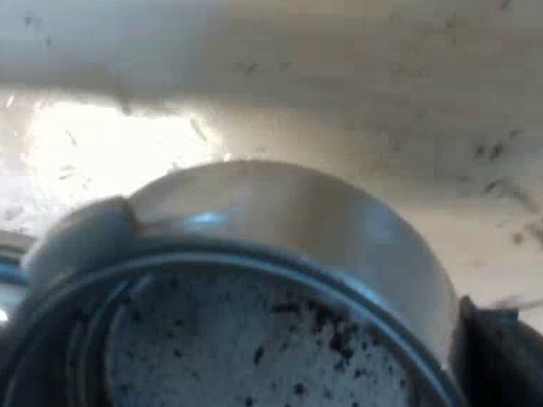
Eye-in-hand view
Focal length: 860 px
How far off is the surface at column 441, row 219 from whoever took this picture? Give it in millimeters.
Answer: The picture puts the surface at column 441, row 219 at a depth of 200 mm.
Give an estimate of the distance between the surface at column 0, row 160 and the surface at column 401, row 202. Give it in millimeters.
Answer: The straight-line distance between the surface at column 0, row 160 and the surface at column 401, row 202 is 96 mm.
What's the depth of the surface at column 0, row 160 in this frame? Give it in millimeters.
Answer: The surface at column 0, row 160 appears at a camera distance of 207 mm.
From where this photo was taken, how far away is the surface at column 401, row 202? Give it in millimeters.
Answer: Along the camera's viewing axis, the surface at column 401, row 202 is 200 mm out.
